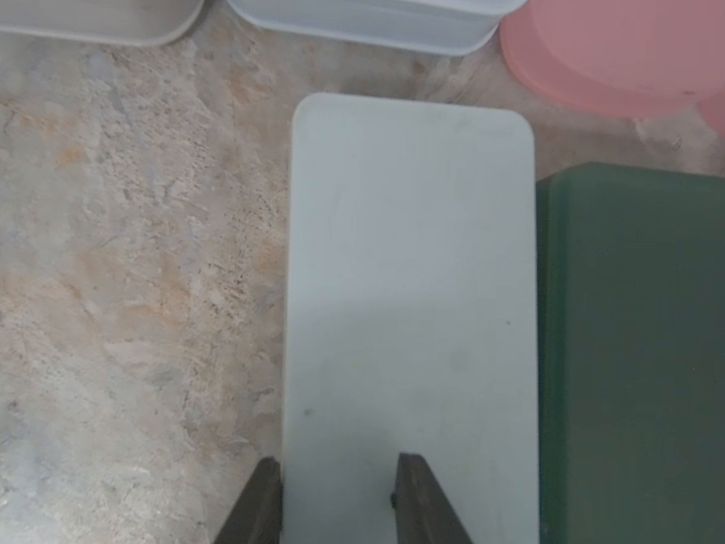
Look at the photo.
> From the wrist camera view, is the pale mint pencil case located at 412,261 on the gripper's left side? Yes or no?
No.
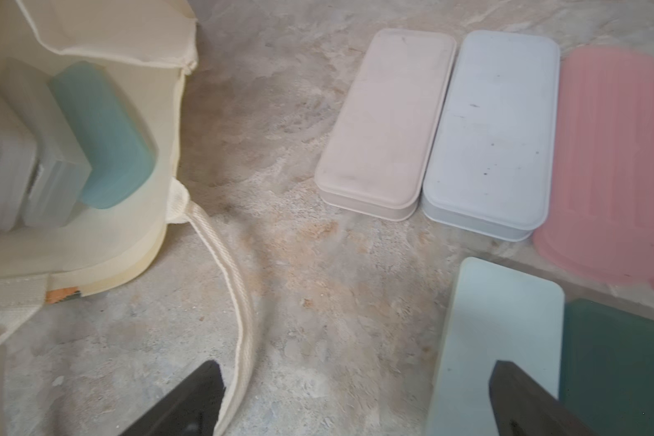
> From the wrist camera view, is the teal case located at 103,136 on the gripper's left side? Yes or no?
Yes.
